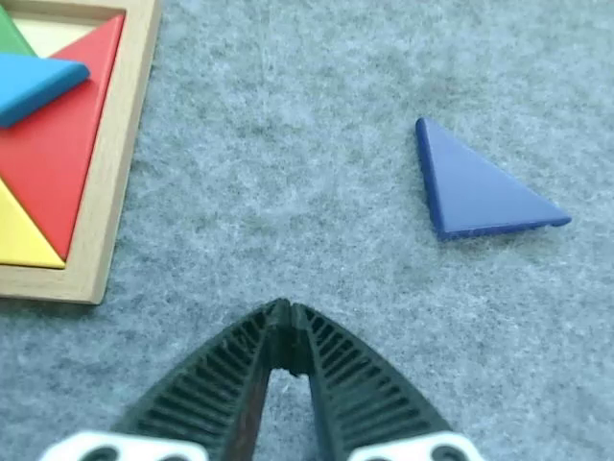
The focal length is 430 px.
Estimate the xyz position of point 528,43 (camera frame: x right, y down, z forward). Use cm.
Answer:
(8.9, -7.9, 18.4)

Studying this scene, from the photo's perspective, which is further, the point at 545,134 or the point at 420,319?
the point at 545,134

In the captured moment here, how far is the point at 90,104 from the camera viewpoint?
153mm

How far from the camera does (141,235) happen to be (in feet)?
0.494

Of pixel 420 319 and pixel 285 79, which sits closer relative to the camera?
pixel 420 319

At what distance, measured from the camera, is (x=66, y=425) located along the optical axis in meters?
0.133

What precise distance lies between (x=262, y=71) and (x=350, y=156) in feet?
0.162

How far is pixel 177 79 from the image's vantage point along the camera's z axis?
0.552 ft

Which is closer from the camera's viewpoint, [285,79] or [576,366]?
[576,366]

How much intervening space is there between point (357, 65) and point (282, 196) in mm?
64

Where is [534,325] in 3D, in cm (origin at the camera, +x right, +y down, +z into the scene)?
(7.6, 3.3, 15.2)

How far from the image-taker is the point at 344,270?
0.152 meters

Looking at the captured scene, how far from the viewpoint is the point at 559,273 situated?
0.157 metres

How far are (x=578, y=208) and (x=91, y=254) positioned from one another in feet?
0.569

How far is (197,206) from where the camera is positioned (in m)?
0.155

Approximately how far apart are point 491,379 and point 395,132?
0.313ft

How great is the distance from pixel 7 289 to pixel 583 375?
19.1 cm

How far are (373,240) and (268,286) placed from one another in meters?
0.041

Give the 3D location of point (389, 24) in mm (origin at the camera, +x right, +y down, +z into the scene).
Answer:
(30, -86, 182)

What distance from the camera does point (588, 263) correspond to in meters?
0.159

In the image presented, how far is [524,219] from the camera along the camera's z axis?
0.152 m
